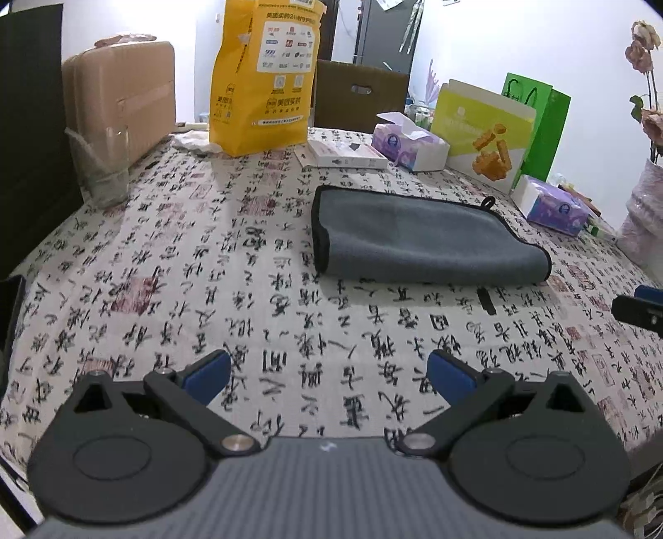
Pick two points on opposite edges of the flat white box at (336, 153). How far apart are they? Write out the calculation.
Physical size: about 15.6 cm
Edges: (295, 153), (382, 155)
Size in pixels = sqrt((382 - 295)^2 + (155 - 153)^2) = 87 px
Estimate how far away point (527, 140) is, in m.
0.466
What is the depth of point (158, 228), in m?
0.322
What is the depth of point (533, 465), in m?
0.043
